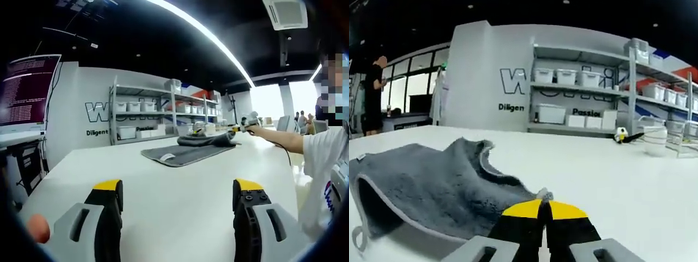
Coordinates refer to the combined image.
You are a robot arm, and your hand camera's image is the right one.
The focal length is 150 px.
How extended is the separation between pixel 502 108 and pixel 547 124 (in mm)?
952

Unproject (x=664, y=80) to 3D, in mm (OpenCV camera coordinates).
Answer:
(2815, -1047, 2035)

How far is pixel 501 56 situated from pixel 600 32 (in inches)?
78.03

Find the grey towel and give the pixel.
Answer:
(437,186)

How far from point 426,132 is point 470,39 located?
2.46 metres

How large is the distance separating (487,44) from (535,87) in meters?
1.29

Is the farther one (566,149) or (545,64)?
(545,64)

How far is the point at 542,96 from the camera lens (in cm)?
258.7

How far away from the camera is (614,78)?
2.38 meters

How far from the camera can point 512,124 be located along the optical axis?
272.8 centimetres

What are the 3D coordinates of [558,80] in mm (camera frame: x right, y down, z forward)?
(485, -711, 2089)

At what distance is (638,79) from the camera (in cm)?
227.3

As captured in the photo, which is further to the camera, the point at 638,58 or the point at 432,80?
the point at 432,80

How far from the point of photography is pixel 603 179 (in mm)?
323

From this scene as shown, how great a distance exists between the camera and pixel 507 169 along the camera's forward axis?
38.1cm

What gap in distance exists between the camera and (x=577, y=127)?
2.03m

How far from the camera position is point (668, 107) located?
6.804ft

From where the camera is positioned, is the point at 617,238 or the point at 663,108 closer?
the point at 617,238

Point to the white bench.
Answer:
(679, 197)
